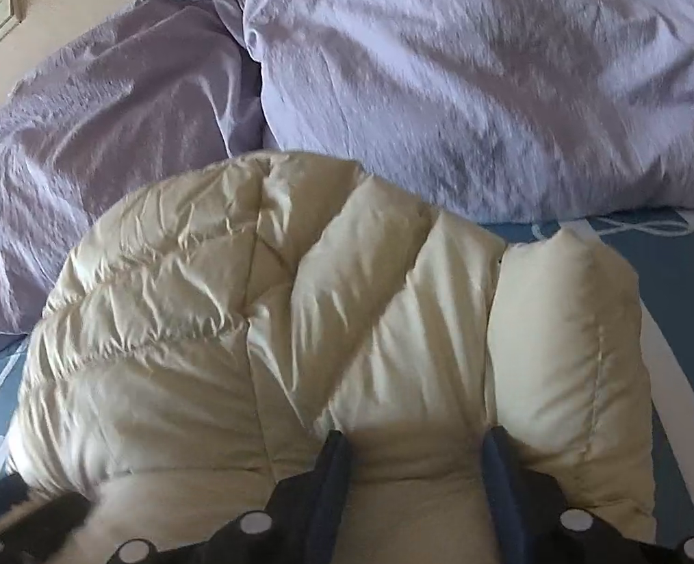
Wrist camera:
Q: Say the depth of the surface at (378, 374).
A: 11.6 cm
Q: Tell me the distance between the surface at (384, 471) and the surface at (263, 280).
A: 7.1 cm
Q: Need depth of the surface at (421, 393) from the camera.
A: 11.0 cm
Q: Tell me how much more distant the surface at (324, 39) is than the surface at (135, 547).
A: 25.0 cm
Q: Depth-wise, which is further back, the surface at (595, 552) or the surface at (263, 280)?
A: The surface at (263, 280)
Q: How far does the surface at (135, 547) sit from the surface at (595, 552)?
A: 8.7 cm
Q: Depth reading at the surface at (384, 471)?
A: 10.8 cm
